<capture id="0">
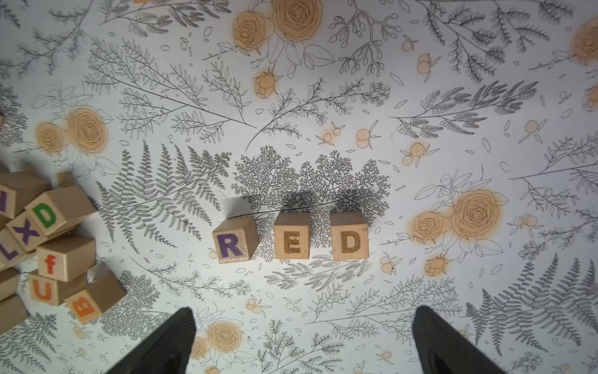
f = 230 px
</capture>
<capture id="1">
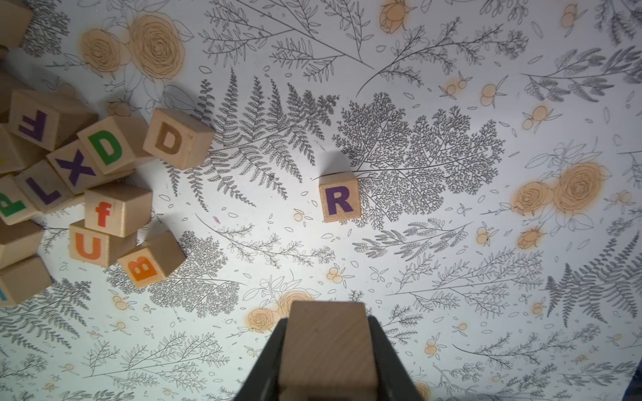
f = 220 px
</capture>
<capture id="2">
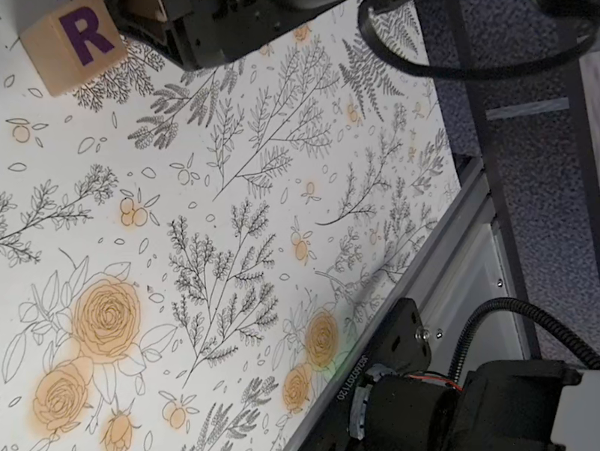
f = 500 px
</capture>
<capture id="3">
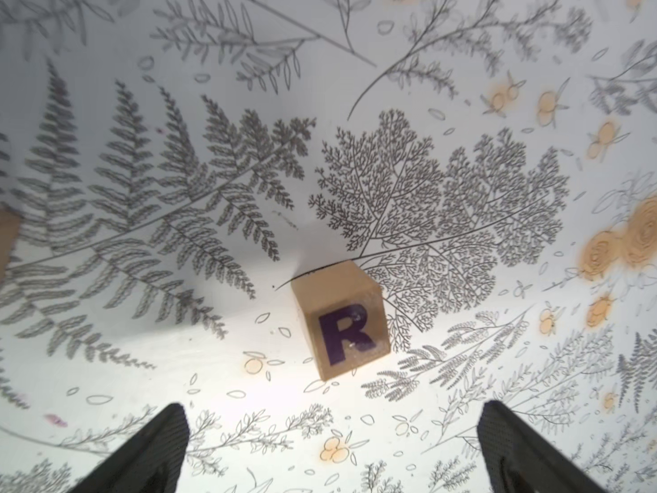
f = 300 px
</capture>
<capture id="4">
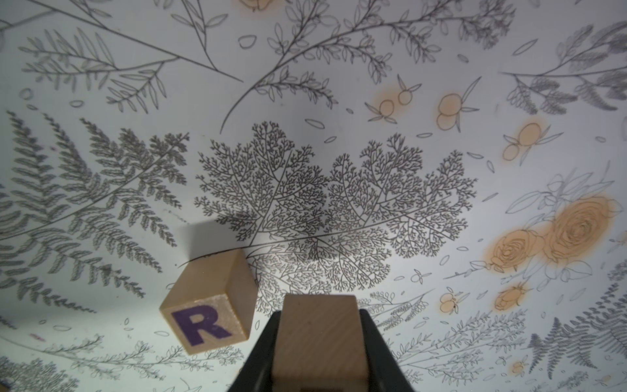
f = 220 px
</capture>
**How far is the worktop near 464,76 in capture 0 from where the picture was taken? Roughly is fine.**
~7 inches

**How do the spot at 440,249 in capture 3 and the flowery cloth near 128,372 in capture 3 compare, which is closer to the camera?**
The flowery cloth near 128,372 in capture 3

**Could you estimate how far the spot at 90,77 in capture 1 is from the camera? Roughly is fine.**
~7 inches

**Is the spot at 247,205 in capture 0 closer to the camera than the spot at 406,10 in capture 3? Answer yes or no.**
No

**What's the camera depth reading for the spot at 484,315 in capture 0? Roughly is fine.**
~8 inches

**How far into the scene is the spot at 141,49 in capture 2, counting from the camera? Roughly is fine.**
~10 inches

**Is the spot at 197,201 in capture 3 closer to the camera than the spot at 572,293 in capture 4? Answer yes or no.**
Yes

